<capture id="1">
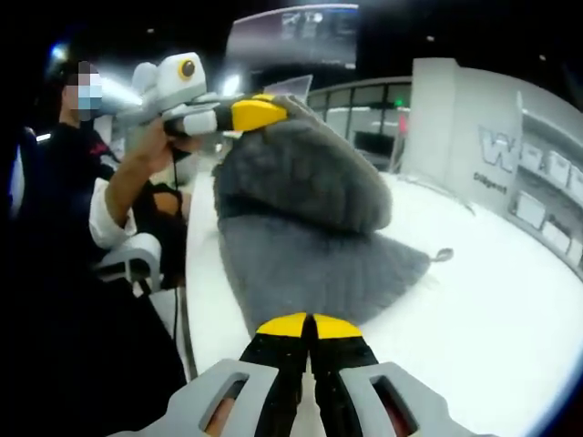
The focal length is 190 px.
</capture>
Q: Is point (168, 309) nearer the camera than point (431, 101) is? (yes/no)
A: yes
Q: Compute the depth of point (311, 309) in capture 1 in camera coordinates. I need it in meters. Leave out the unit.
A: 0.120
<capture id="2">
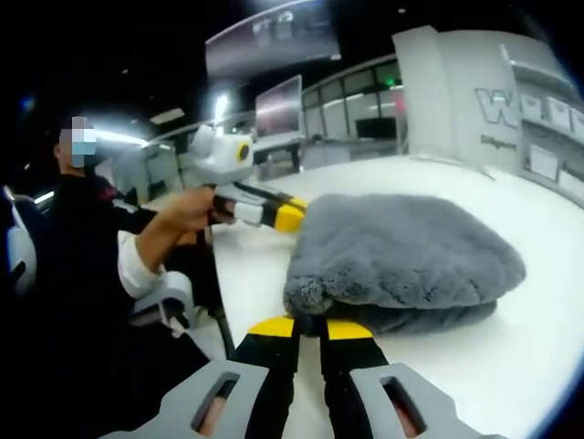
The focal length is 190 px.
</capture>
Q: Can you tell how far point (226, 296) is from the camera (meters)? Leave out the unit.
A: 0.180
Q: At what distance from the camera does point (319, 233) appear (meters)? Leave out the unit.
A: 0.136
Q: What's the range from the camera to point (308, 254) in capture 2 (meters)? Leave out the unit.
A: 0.115
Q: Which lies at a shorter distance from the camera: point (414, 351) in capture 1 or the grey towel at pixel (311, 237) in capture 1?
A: point (414, 351) in capture 1
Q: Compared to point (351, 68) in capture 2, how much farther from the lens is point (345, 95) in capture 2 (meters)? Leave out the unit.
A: 0.505
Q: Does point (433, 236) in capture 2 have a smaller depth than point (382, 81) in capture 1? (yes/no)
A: yes
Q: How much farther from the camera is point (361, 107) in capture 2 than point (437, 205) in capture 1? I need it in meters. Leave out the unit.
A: 2.817
